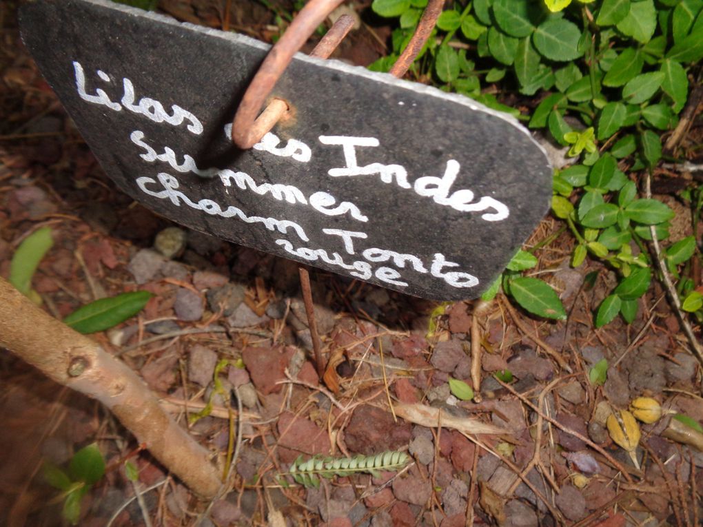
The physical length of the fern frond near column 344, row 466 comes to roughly 5 centimeters.
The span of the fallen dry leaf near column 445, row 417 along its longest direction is 5 centimeters.
